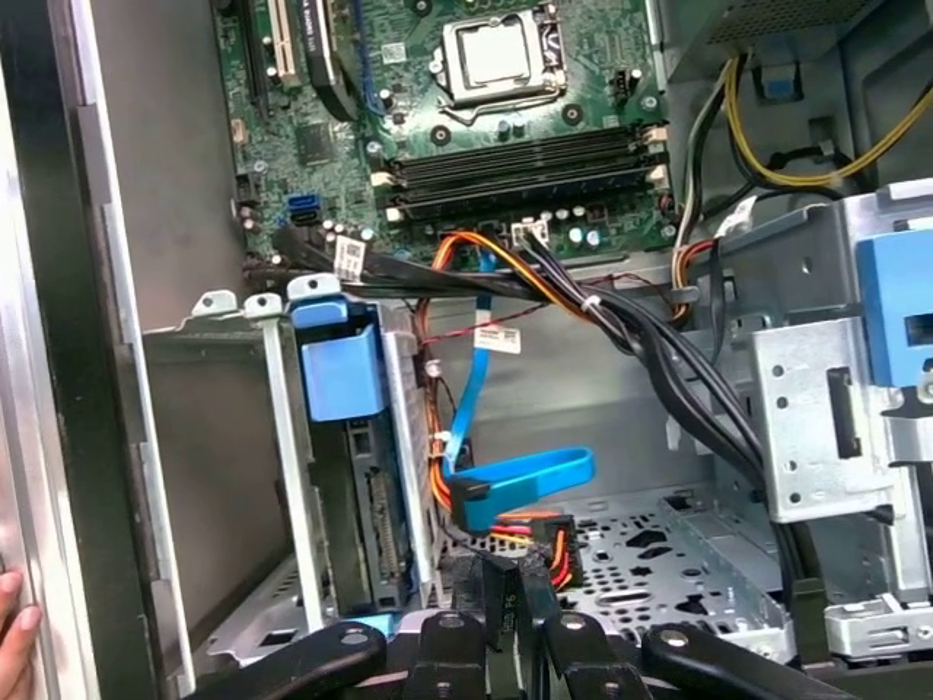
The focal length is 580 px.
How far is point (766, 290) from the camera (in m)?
0.23
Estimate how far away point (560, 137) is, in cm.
31.6
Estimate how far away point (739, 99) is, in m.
0.33
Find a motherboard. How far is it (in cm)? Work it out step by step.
Position in the image: (397, 124)
Edge pixels: (231, 131), (665, 131)
Apparent size = 665 - 231 = 434 px
True size: about 24.0 cm
Distance = focal length * true size / apparent size = 580 * 24.0 / 434 = 32.1 cm
